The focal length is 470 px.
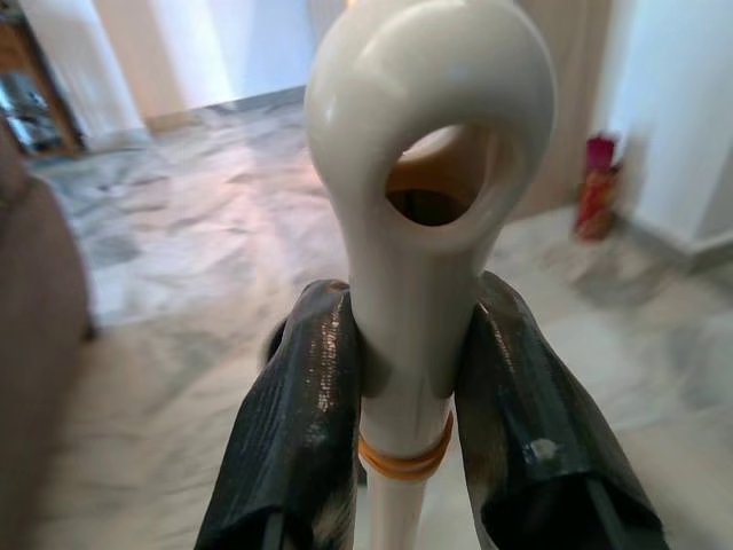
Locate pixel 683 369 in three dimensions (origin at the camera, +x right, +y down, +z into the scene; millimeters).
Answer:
(654, 197, 987)

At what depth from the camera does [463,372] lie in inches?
3.11

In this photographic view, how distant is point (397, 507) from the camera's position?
12.3cm

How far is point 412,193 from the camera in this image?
0.063m

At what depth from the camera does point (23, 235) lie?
923mm

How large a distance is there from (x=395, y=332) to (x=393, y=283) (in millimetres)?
11

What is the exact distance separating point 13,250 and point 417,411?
1058 millimetres

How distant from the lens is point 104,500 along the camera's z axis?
0.894m

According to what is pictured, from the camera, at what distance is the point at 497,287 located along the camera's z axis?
0.282 feet

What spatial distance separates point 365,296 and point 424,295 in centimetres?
1.0

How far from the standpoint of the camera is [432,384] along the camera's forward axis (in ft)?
0.274

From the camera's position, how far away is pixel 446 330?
0.075 m

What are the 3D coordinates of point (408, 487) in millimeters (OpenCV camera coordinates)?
(9, 52, 116)

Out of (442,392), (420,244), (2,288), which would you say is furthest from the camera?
(2,288)

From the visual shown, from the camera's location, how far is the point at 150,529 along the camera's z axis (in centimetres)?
84.1

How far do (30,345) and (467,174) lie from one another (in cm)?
105.6

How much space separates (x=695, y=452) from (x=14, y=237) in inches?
53.18

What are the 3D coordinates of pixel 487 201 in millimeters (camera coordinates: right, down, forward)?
(17, -11, 70)

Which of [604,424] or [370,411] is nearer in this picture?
[604,424]

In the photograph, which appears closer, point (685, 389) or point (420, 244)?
point (420, 244)

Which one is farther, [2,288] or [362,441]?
[2,288]

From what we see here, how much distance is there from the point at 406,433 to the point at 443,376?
0.023m

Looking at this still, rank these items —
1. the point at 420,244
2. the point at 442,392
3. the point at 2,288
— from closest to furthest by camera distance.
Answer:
the point at 420,244 → the point at 442,392 → the point at 2,288
